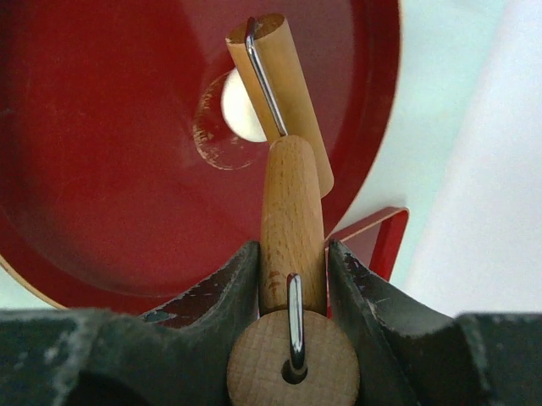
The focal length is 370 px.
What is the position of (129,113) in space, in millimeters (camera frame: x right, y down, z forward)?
(-76, -49, 203)

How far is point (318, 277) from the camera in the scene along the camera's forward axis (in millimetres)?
120

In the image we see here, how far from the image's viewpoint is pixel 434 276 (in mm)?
603

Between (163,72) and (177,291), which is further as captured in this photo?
(177,291)

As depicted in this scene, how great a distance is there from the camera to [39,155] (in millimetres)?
183

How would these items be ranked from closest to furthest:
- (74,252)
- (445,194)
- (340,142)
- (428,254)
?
1. (74,252)
2. (340,142)
3. (445,194)
4. (428,254)

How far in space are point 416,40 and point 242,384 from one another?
365mm

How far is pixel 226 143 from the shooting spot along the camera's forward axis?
253 millimetres

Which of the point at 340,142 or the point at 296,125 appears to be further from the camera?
the point at 340,142

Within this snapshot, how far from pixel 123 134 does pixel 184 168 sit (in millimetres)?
46

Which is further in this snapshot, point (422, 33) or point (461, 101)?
point (461, 101)

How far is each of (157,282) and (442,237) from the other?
47.5cm

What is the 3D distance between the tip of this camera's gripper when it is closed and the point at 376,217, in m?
0.308

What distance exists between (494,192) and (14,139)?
54.4 cm

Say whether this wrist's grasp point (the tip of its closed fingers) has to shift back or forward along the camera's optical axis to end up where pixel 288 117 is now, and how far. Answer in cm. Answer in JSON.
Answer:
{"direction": "forward", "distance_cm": 3.3}

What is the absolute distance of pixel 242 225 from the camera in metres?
0.300

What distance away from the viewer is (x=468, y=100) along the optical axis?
49.4cm

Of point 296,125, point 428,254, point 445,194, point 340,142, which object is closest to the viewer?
point 296,125

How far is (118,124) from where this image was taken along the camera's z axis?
0.663 feet

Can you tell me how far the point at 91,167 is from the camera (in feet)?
0.663

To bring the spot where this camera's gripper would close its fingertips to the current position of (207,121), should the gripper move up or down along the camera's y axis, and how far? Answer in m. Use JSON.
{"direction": "up", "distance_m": 0.070}

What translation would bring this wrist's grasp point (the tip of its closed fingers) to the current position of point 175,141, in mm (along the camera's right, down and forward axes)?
(-68, -56, 79)

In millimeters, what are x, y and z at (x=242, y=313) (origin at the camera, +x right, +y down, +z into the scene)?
(-6, 24, 80)

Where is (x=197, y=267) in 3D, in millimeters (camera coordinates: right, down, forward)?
(-57, 50, 288)

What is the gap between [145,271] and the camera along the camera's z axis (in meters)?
0.256

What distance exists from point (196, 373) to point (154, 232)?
201 mm

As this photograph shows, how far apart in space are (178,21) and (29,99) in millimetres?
82
